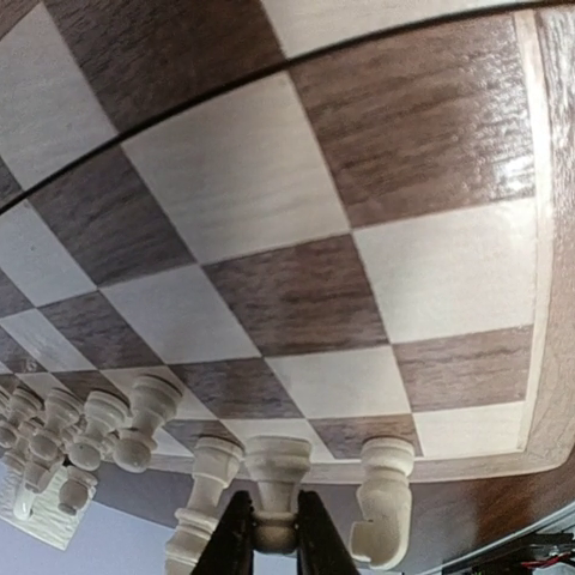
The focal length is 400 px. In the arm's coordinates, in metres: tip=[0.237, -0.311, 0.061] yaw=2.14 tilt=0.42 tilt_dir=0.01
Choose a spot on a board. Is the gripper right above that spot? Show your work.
Board: at (273, 216)
Spot straight below the gripper: (300, 416)
Offset right in the image ~ -0.007 m
Offset up in the image ~ 0.066 m
Image right, in the arm's axes = (cos(yaw), sin(yaw)) = (cos(2.14), sin(2.14)) = (-0.539, 0.842)
Image up, in the arm's axes = (-sin(yaw), cos(yaw)) = (-0.842, -0.539)
Move = offset right * image right + offset up * image up = -0.007 * (-0.539, 0.842) + 0.066 * (-0.842, -0.539) = (-0.052, -0.041) m
Target = tip + move = (0.237, -0.311) + (-0.052, -0.041) = (0.185, -0.352) m
Length of the move = sqrt((-0.052)**2 + (-0.041)**2) = 0.066 m
Lined up (within 0.02 m)? 0.066 >= 0.02, so no
